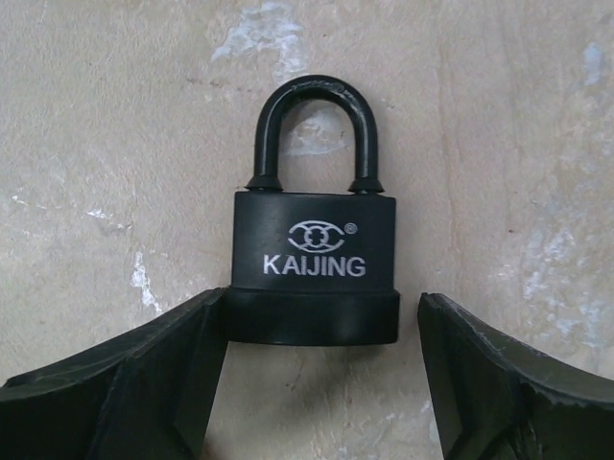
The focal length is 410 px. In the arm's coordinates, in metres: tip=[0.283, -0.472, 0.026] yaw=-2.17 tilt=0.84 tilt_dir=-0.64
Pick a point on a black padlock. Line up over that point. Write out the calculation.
Black padlock: at (313, 296)
Where the gripper would land: (323, 301)
Error right in the image ≈ -0.003 m
Error up in the image ≈ 0.005 m
Image right, in the arm's axes = (cos(yaw), sin(yaw)) = (cos(-2.17), sin(-2.17)) = (-0.564, -0.826)
Image up, in the arm's axes = (-sin(yaw), cos(yaw)) = (0.826, -0.564)
Move = error right × image right + error up × image up = -0.003 × (-0.564, -0.826) + 0.005 × (0.826, -0.564) = (0.006, 0.000) m
Target = tip + move = (0.283, -0.472) + (0.006, 0.000) = (0.289, -0.472) m
Distance to move = √(0.006² + 0.000²) = 0.006 m
Lined up already (within 0.02 m)? 0.006 < 0.02, so yes
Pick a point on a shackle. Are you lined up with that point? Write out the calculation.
Shackle: at (313, 86)
Where the gripper would land: (323, 301)
Error right in the image ≈ -0.004 m
Error up in the image ≈ 0.073 m
Image right, in the arm's axes = (cos(yaw), sin(yaw)) = (cos(-2.17), sin(-2.17)) = (-0.564, -0.826)
Image up, in the arm's axes = (-sin(yaw), cos(yaw)) = (0.826, -0.564)
Move = error right × image right + error up × image up = -0.004 × (-0.564, -0.826) + 0.073 × (0.826, -0.564) = (0.063, -0.038) m
Target = tip + move = (0.283, -0.472) + (0.063, -0.038) = (0.346, -0.510) m
Distance to move = √(0.063² + (-0.038)²) = 0.074 m
Lined up (within 0.02 m)? 0.074 ≥ 0.02, so no
